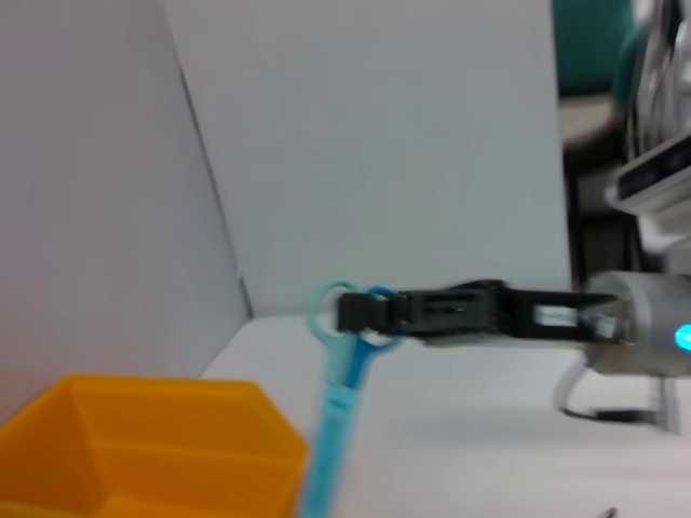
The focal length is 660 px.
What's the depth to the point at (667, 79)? approximately 65.5 inches
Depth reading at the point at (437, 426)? approximately 22.3 inches
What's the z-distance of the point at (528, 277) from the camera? approximately 29.1 inches
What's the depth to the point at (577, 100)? approximately 58.4 inches
